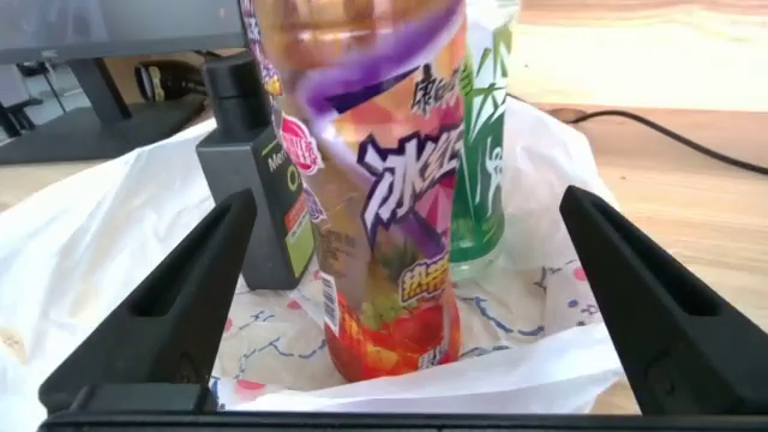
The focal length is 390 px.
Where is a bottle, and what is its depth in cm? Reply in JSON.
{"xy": [246, 162], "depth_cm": 19.6}
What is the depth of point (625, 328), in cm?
8.9
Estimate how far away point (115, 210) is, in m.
0.218
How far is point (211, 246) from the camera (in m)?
0.091
